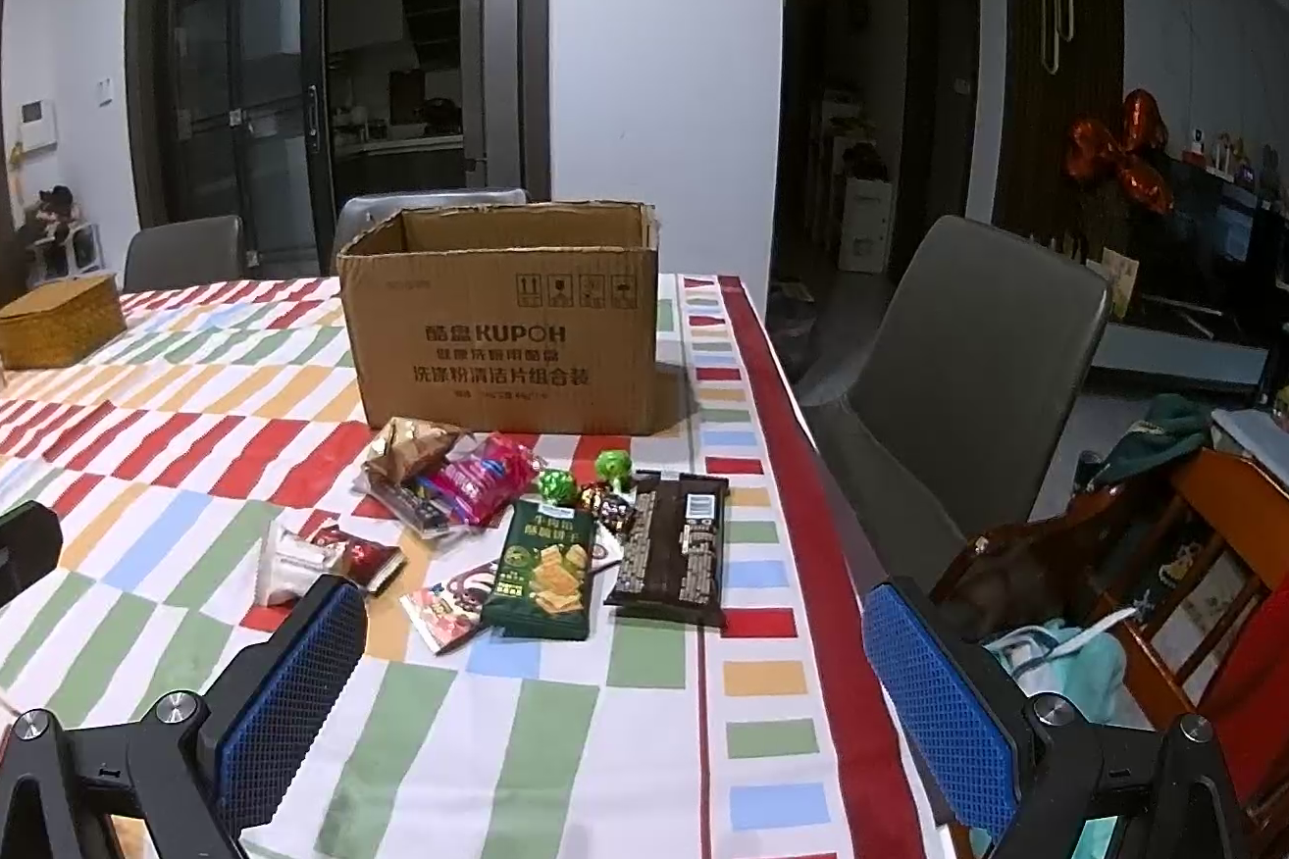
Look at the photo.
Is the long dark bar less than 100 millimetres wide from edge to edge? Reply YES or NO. YES.
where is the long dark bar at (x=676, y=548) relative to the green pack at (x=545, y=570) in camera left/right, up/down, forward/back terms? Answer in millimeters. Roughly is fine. Right by 71 millimetres, up by 7 millimetres, forward by 21 millimetres.
